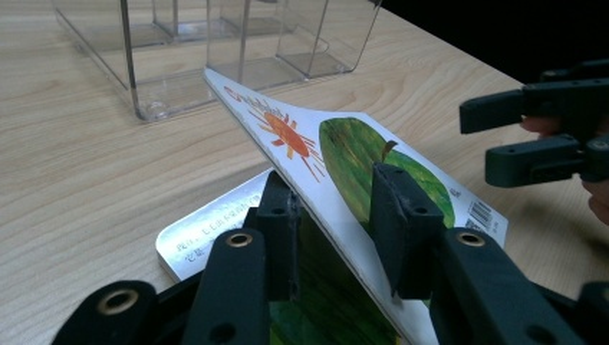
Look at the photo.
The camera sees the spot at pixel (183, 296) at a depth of 0.064 metres.
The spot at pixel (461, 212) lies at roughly 0.193 metres from the camera.
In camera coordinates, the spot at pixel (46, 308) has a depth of 0.123 metres.
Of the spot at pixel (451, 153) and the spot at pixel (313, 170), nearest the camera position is the spot at pixel (313, 170).
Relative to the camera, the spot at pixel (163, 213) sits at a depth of 0.166 metres.
